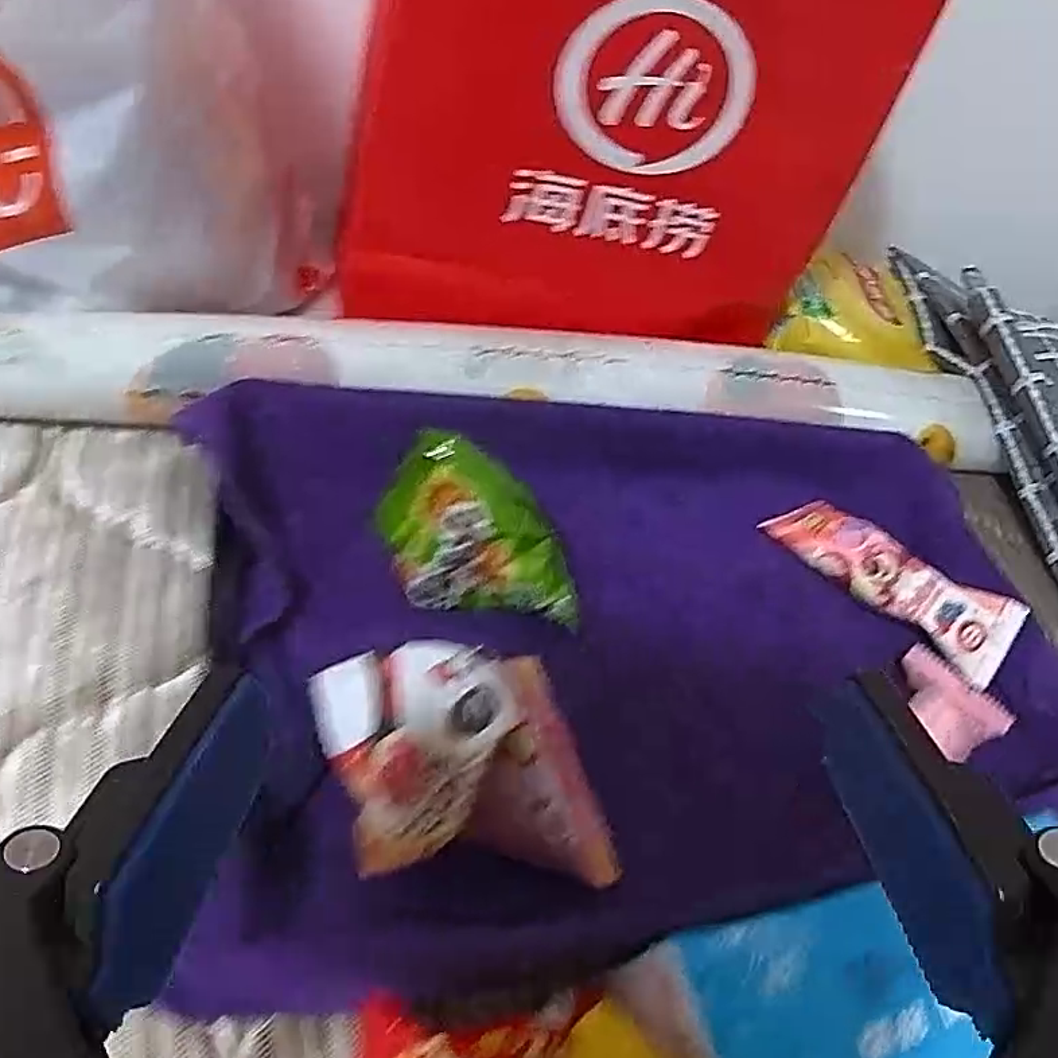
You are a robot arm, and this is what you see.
Question: How wide is the green packet seen at (469, 535) where the fingers would close on it?
Options: 59mm | 275mm | 27mm | 127mm
Answer: 59mm

Question: I want to know how far the purple towel seen at (708, 638) is from the camera.
Options: 193mm | 307mm
Answer: 307mm

